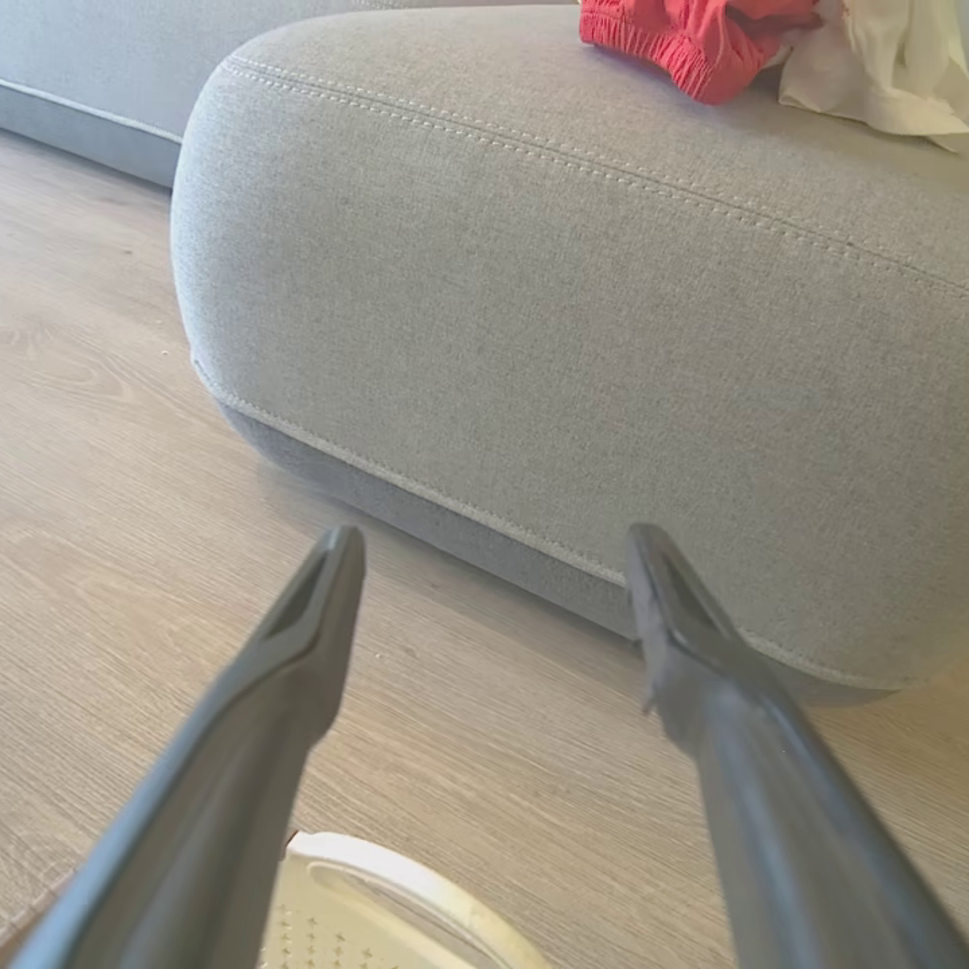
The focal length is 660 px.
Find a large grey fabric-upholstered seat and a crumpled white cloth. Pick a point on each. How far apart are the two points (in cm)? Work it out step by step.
Large grey fabric-upholstered seat: pixel (626, 310), depth: about 32.2 cm
Crumpled white cloth: pixel (887, 62), depth: about 33.5 cm
Gap in the image plane: about 19.6 cm
Depth gap = 33.5 - 32.2 = 1.3 cm
Total distance = sqrt(gap in the image plane^2 + depth gap^2) = sqrt(19.6^2 + 1.3^2) = 19.6 cm
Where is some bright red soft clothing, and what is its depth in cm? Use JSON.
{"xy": [699, 41], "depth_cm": 31.9}
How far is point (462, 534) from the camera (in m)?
0.464
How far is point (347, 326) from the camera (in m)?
0.395
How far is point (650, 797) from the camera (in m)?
0.428
